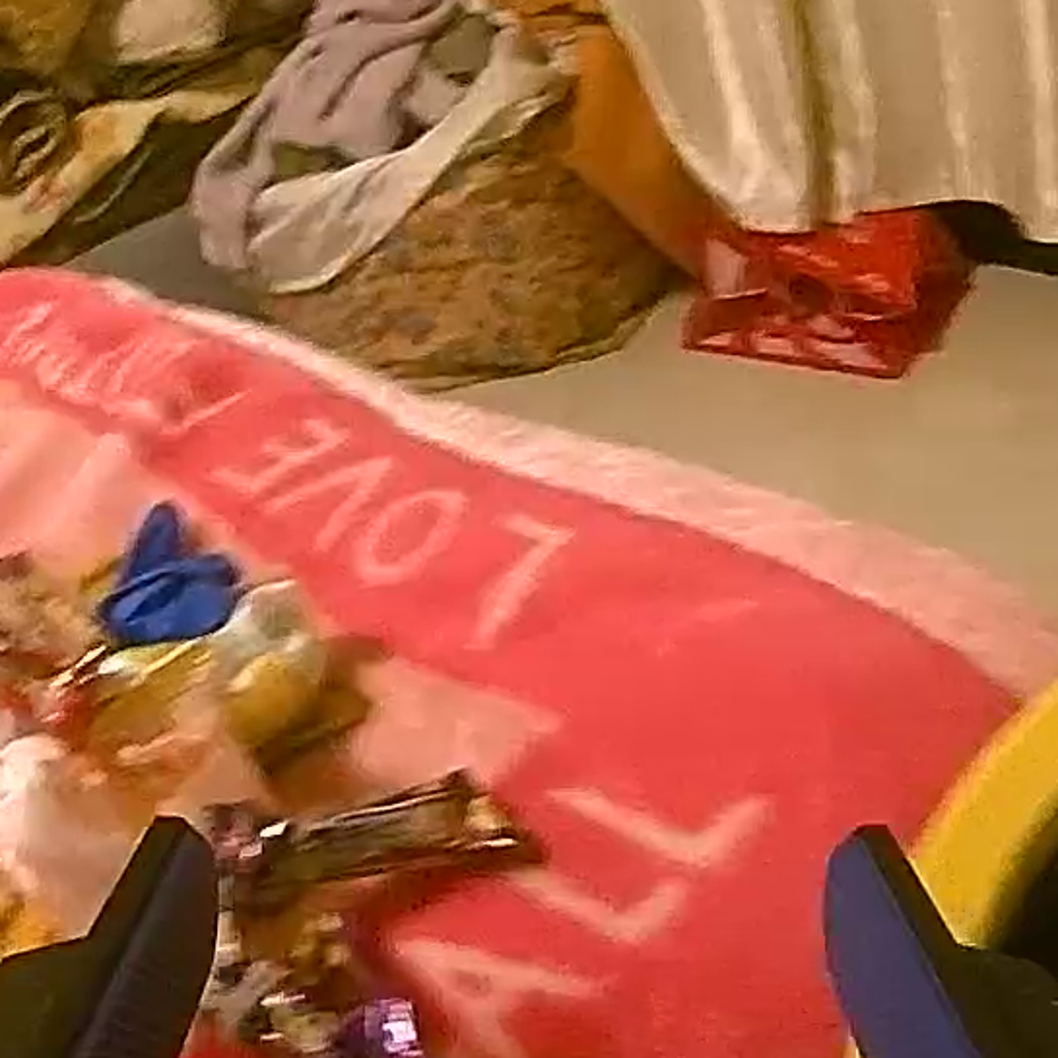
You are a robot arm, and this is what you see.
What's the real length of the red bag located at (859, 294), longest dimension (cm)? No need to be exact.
roughly 34 centimetres
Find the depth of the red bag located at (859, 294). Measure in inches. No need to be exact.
roughly 56 inches
